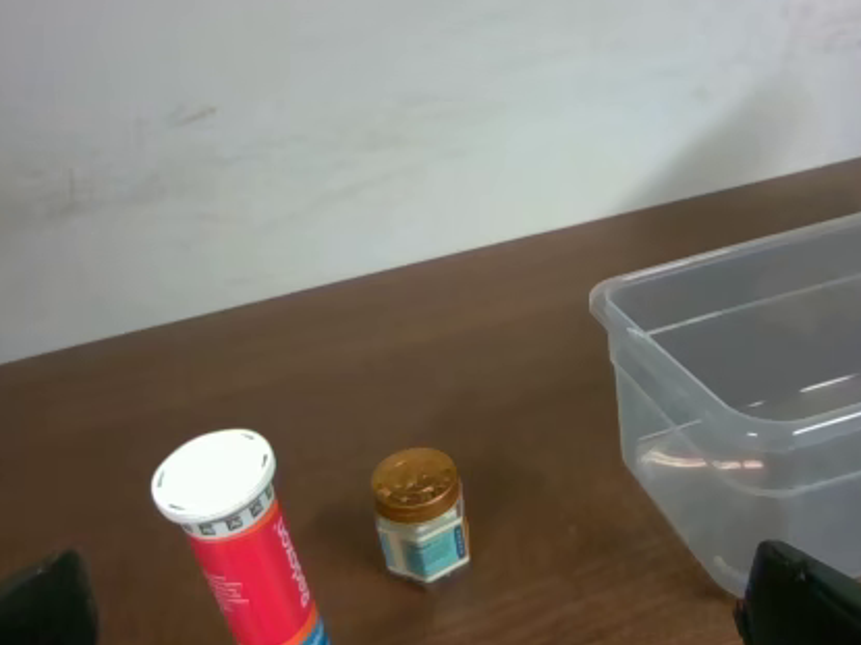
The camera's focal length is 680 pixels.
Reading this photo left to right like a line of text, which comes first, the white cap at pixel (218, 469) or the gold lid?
the white cap
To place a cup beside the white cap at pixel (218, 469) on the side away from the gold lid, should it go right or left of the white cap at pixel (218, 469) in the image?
left
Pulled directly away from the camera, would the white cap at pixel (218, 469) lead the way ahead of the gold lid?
no
